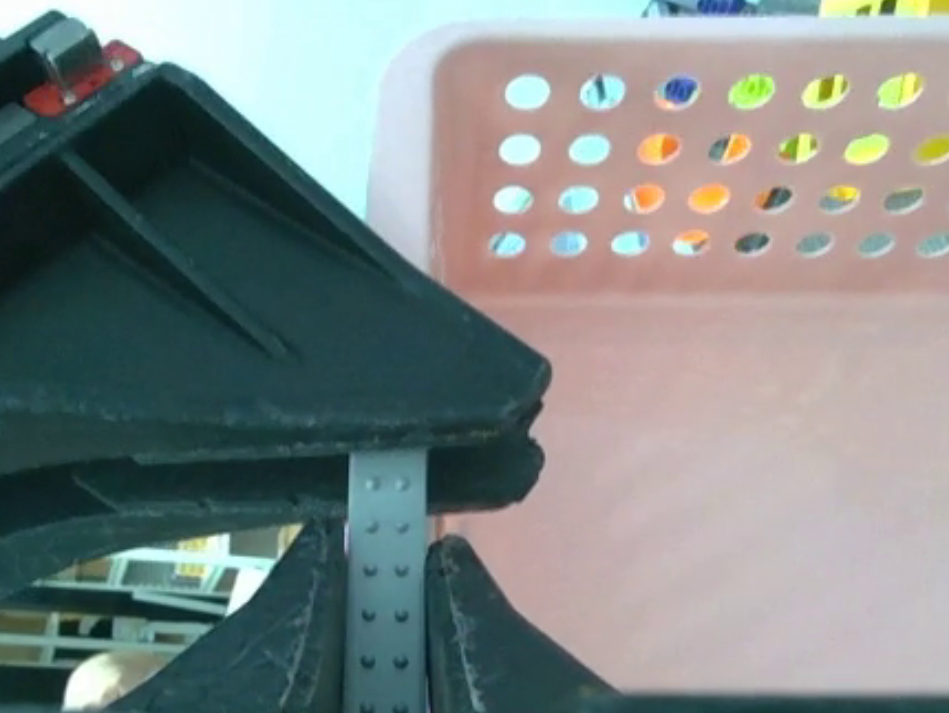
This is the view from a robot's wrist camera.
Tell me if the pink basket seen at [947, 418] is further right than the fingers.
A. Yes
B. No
A
